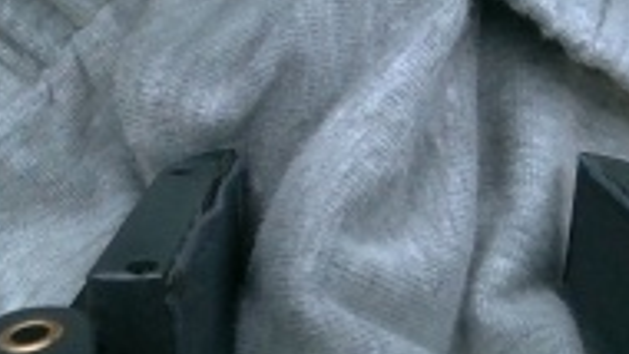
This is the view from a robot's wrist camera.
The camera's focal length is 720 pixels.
Input: Is the separation between the spot at pixel (157, 157) and the camera under 7cm? (yes/no)
Output: no
Input: How far are the garment near (379, 71) and the spot at pixel (226, 94) from each other? Roughly is fine.
Output: 2cm
Input: How far into the scene is the spot at pixel (412, 117), counting from the camera? Roughly is fine.
Output: 8cm
Input: How far does the camera sit from the spot at pixel (226, 94)? Roughly is fine.
Output: 9cm
Input: the depth at the garment near (379, 71)? Roughly is fine.
Output: 9cm
Input: What's the depth to the spot at pixel (541, 97)? Roughly is fine.
Output: 10cm
